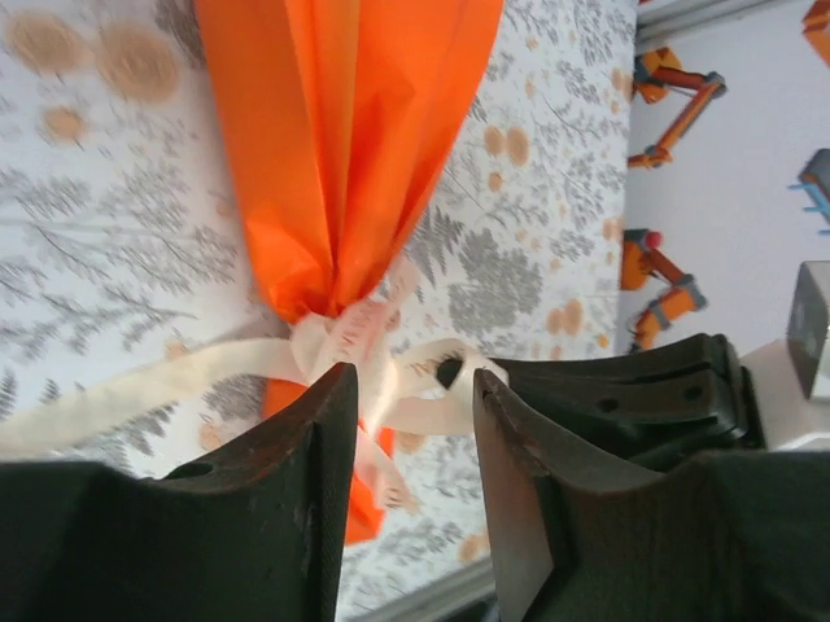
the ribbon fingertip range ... 0.117 metres.
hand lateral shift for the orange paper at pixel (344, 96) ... Left by 0.037 metres.
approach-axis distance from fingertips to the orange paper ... 0.166 metres.
